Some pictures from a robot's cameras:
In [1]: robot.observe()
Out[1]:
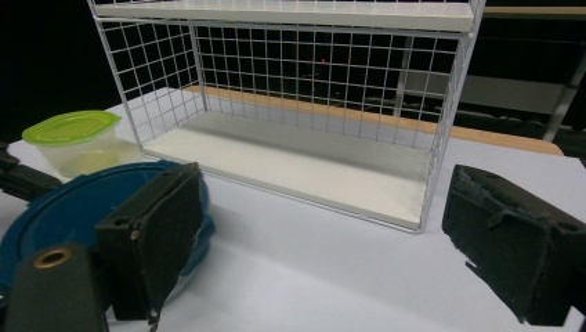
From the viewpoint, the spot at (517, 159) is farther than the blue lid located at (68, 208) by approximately 0.165 meters.
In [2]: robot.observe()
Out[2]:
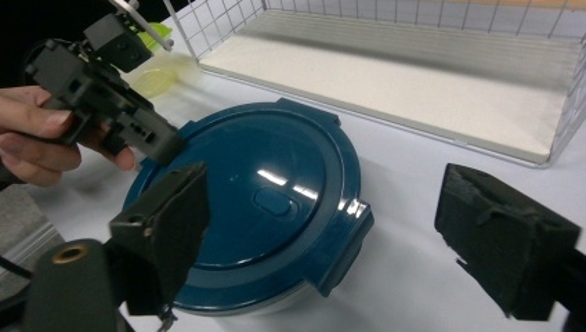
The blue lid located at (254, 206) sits 0.174 meters from the camera.
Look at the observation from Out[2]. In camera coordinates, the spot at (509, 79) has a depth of 0.266 meters.
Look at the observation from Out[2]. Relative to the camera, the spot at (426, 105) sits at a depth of 0.266 meters.
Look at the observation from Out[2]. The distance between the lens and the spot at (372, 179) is 0.244 meters.
